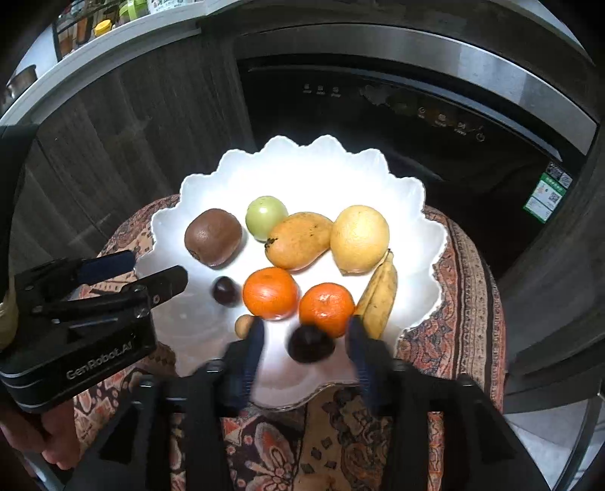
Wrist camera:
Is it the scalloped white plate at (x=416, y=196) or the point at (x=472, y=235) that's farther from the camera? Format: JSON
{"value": "point at (x=472, y=235)"}
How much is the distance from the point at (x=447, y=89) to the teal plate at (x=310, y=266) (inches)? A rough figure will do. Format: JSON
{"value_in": null}
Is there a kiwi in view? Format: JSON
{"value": true}
